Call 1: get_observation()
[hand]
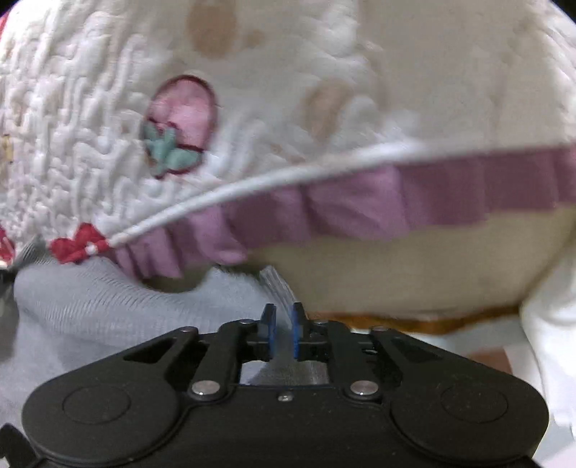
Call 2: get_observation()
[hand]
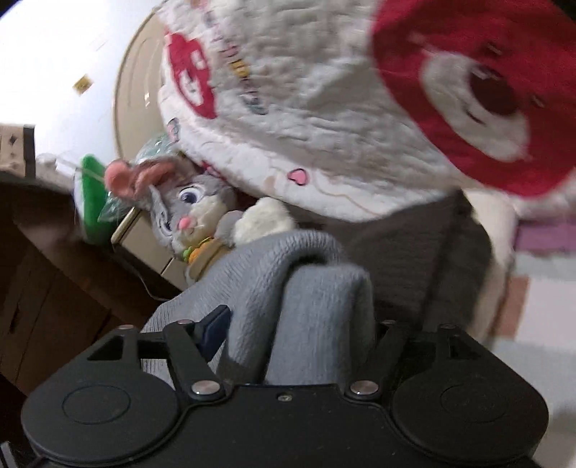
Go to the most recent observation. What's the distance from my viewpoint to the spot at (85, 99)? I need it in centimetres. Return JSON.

{"answer_cm": 73.0}

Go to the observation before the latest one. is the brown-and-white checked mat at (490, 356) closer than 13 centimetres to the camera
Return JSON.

{"answer": false}

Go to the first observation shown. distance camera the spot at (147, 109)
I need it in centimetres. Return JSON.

{"answer_cm": 16.8}

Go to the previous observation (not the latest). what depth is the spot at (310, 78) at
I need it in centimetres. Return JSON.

{"answer_cm": 14.5}

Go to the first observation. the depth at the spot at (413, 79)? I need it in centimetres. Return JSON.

{"answer_cm": 13.2}

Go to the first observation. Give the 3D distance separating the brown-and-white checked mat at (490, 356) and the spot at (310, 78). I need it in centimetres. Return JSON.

{"answer_cm": 26.3}

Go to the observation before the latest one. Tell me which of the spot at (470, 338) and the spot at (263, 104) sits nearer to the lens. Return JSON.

{"answer": "spot at (263, 104)"}

